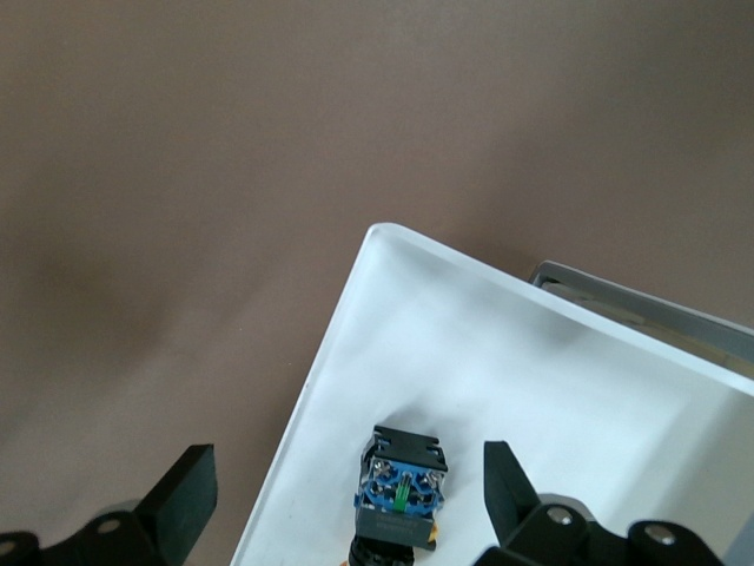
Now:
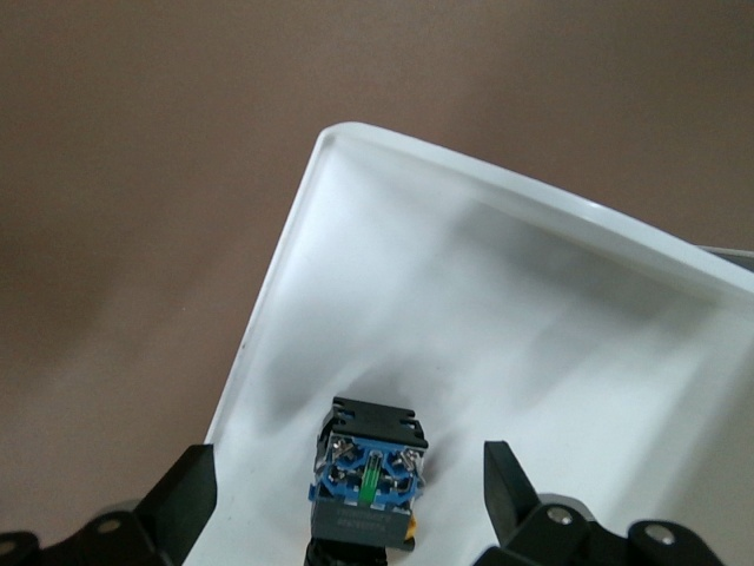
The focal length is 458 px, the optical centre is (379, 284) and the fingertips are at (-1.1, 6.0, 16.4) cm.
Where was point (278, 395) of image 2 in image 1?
[331, 423]
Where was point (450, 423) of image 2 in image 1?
[468, 450]
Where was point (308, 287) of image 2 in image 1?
[357, 343]
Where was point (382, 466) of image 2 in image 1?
[411, 484]
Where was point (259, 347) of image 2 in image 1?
[318, 386]
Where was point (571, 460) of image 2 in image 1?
[570, 483]
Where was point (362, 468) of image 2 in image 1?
[396, 484]
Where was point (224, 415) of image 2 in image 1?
[288, 436]
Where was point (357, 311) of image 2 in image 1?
[394, 359]
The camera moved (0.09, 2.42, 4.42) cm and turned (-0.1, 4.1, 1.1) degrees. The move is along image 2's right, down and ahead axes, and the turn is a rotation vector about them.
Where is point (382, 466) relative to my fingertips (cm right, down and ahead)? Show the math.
In image 1: (411, 484)
Lens distortion: small, but the point shifts too little to triangulate reliably
Depth by eye ≈ 15.1 cm
Right of the camera = (x - centre x) * depth / focal length = (382 - 379) * 15.1 / 458 = 0.1 cm
Down from the camera = (y - centre y) * depth / focal length = (466 - 284) * 15.1 / 458 = 6.0 cm
Offset = (right, down, depth) - fingertips = (0.1, 6.0, 15.1) - (-1.1, 6.0, 16.4) = (1.2, 0.0, -1.3) cm
Between the fingers? yes
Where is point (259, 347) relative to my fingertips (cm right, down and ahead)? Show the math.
In image 1: (318, 386)
Lens distortion: small
Corrected for the turn = (318, 386) rotated by (0.1, -4.1, -1.1) degrees = (286, 388)
Shift in y = 388 - 347 = 41 px
Pixels from centre = 388 - 284 = 104 px
Depth = (focal length * move down - pixels from centre * move ahead) / shift = (458 * 2.42 - 104 * 4.42) / 41 = (1108.36 - 459.68) / 41 = 648.68 / 41 = 15.8 cm
Right of the camera = (x - centre x) * depth / focal length = (259 - 379) * 15.8 / 458 = -4.1 cm
Down from the camera = (y - centre y) * depth / focal length = (347 - 284) * 15.8 / 458 = 2.2 cm
Offset = (right, down, depth) - fingertips = (-4.1, 2.2, 15.8) - (-1.1, 6.0, 16.4) = (-3.0, -3.8, -0.6) cm
Between the fingers? no
